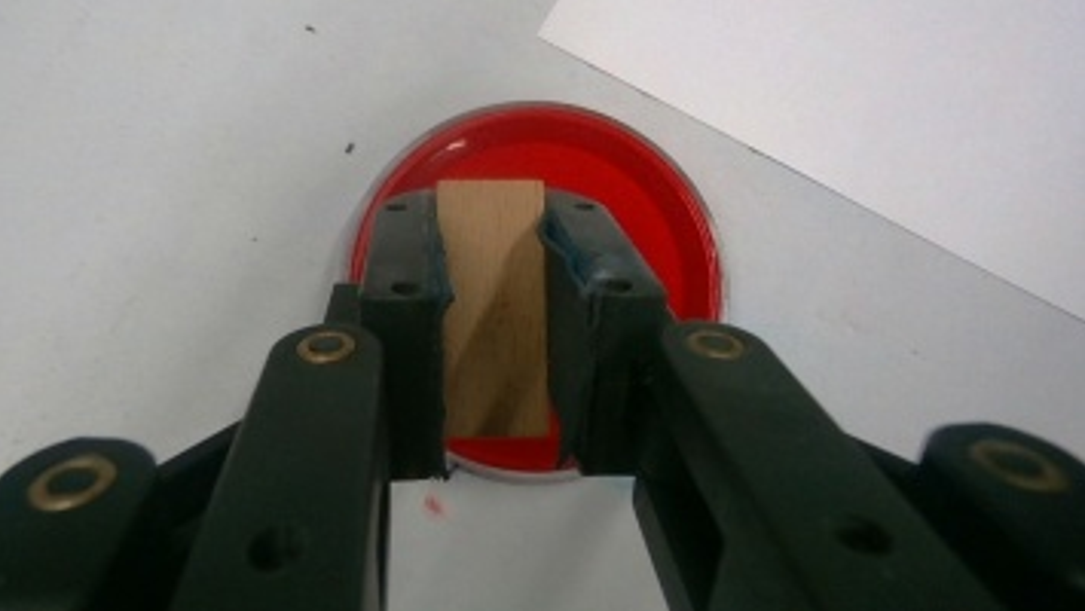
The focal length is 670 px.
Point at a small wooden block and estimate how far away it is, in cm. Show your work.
Position in the image: (487, 209)
Edges: (490, 180), (496, 434)
Size in pixels = √((496 − 490)² + (434 − 180)²) = 254 px
Real size ≈ 3.9 cm
Distance = focal length × real size ÷ size in pixels = 670 × 3.9 ÷ 254 = 10.3 cm
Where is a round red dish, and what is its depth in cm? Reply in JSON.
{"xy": [554, 145], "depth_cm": 14.2}
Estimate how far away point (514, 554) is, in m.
0.142
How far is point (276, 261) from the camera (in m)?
0.154
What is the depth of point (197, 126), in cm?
16.0
